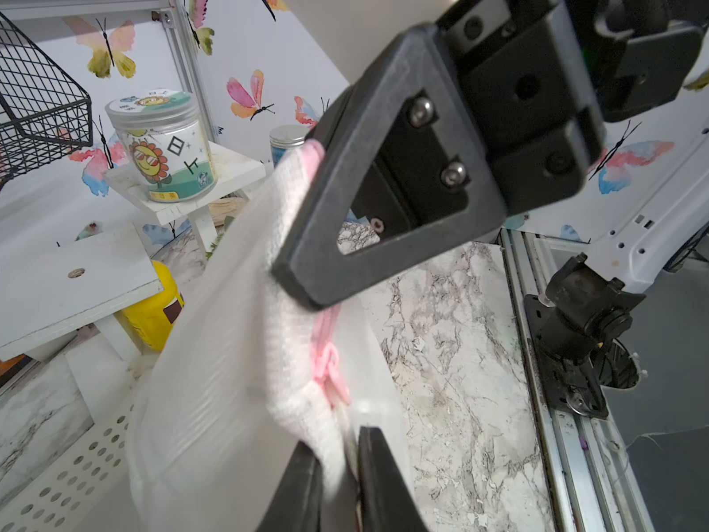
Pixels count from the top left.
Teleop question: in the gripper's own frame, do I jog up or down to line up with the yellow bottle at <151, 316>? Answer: down
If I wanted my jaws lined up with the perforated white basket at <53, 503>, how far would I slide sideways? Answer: 10.8 in left
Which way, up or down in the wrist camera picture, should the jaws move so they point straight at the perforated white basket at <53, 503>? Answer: down
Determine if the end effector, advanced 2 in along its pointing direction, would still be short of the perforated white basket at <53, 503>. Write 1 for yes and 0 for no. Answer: 1
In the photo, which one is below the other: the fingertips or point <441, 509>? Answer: point <441, 509>
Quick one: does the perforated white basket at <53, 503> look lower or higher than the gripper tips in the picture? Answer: lower
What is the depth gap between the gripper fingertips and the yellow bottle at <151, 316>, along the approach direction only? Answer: 10.6 in
